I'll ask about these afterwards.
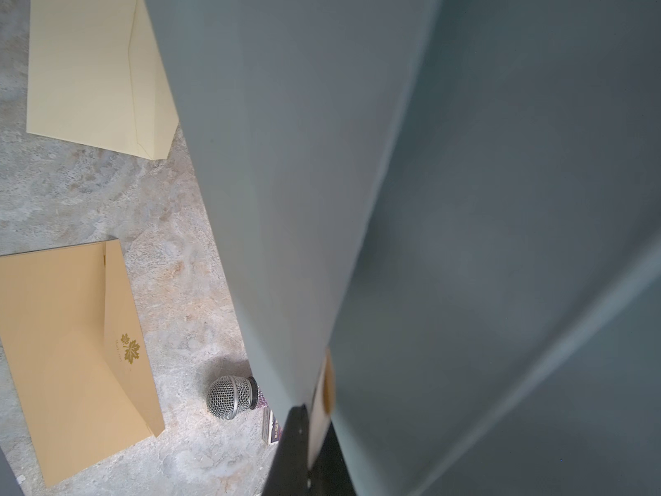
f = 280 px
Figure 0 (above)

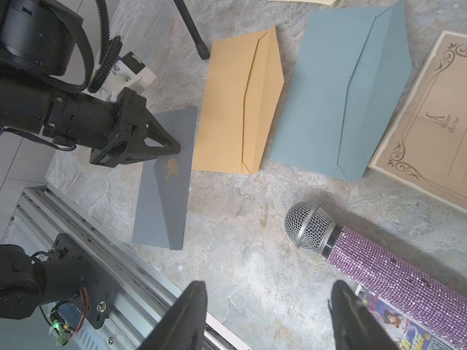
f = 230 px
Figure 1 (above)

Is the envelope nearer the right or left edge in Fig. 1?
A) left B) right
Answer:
B
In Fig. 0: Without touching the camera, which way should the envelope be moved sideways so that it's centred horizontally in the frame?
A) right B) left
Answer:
A
